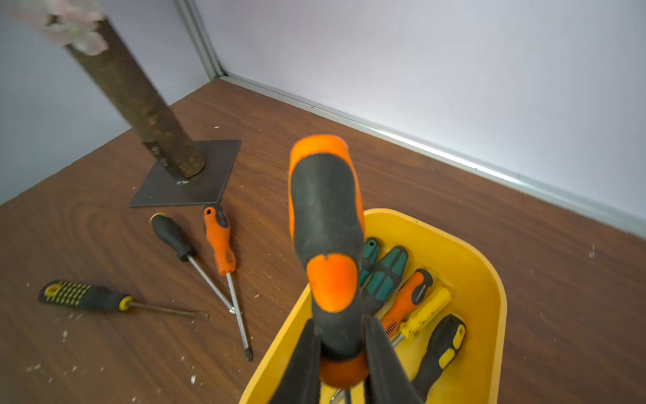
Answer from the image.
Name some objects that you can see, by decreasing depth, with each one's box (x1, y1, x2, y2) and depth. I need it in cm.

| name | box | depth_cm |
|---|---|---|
| brown metal post stand | [66, 19, 241, 207] | 37.8 |
| black screwdriver | [150, 212, 236, 314] | 31.8 |
| orange screwdriver | [203, 203, 252, 362] | 30.7 |
| green and black screwdriver | [358, 237, 381, 287] | 26.9 |
| black and yellow screwdriver | [38, 280, 209, 319] | 26.5 |
| green and black screwdriver | [362, 246, 408, 315] | 24.7 |
| orange screwdriver | [382, 268, 433, 338] | 24.7 |
| yellow screwdriver | [330, 287, 451, 404] | 24.0 |
| yellow plastic bin | [240, 209, 507, 404] | 24.0 |
| black and yellow screwdriver | [411, 314, 466, 402] | 22.2 |

